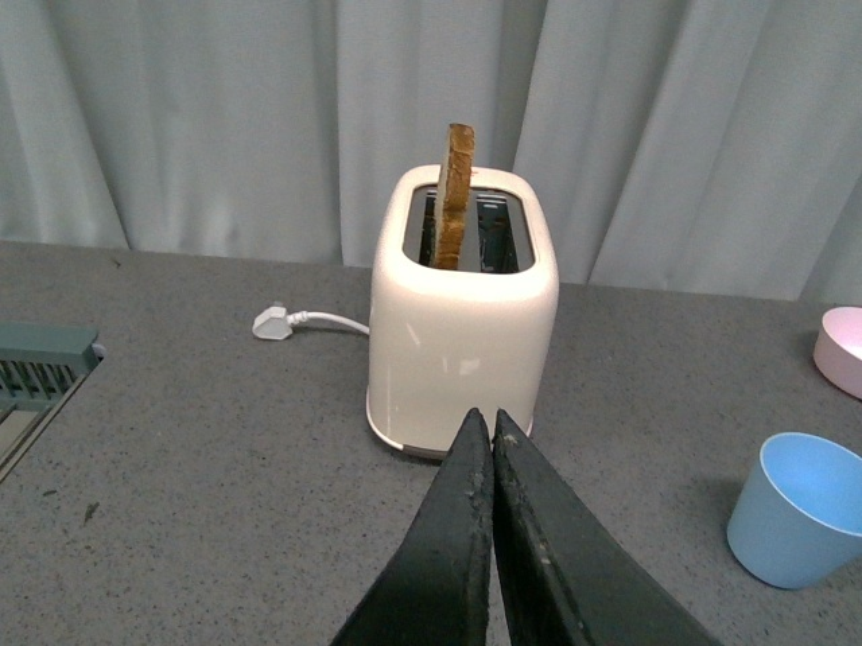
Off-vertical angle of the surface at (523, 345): 1°
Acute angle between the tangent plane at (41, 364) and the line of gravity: 5°
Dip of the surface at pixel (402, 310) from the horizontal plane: 87°
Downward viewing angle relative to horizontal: 35°
